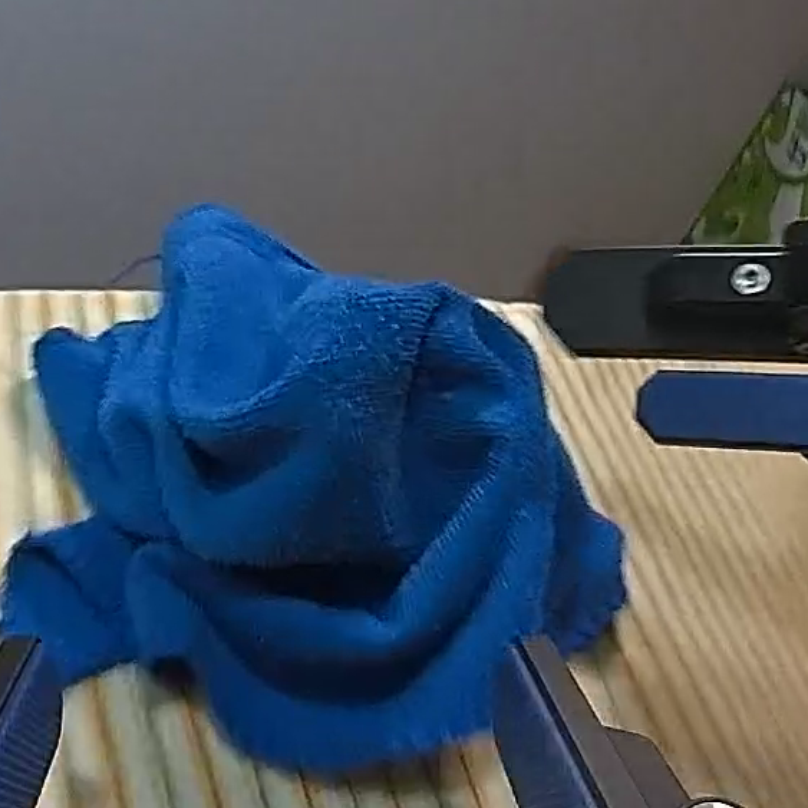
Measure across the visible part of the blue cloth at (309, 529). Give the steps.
Real size ≈ 9.7 cm
Opposite edges: (237, 742), (394, 284)
Apparent size = √((394 − 237)² + (742 − 284)²) = 484 px
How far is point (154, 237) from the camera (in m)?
0.68
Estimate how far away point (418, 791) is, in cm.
17.8
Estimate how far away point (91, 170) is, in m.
0.61
